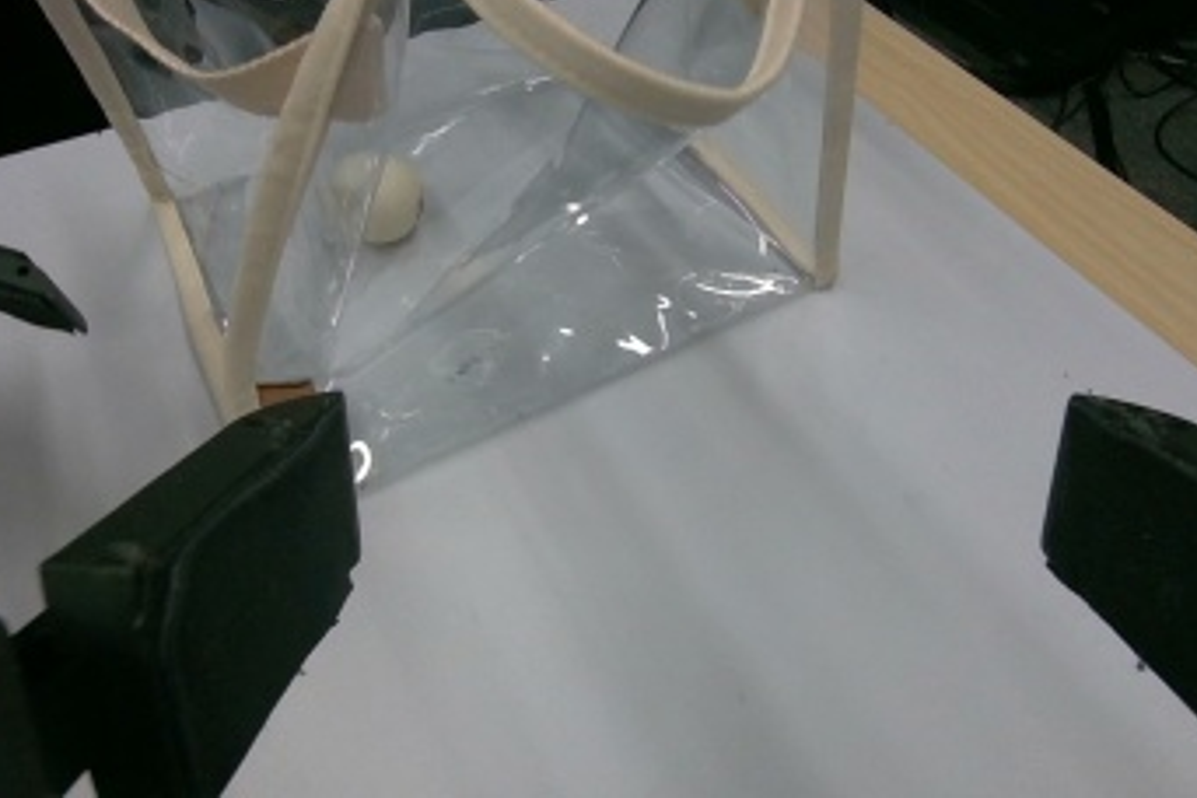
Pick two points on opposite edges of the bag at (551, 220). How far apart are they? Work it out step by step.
True span ≈ 31.3 cm
Opposite edges: (159, 220), (838, 220)
Span in pixels = 838 − 159 = 679 px
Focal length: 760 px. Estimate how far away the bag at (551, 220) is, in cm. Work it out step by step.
Depth = focal length × true span ÷ span in pixels = 760 × 31.3 ÷ 679 = 35.0 cm
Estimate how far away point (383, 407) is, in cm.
30.0
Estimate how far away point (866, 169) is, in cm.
38.1
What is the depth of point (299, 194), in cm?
19.9
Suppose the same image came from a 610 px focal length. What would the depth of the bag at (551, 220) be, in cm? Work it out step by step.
Depth = focal length × true span ÷ span in pixels = 610 × 31.3 ÷ 679 = 28.1 cm
